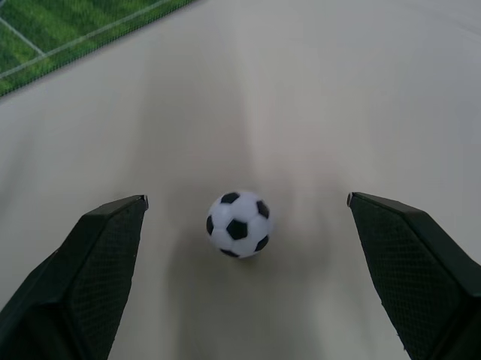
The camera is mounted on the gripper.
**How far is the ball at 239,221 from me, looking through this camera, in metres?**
0.096 m

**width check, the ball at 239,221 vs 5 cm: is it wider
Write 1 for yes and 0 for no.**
0

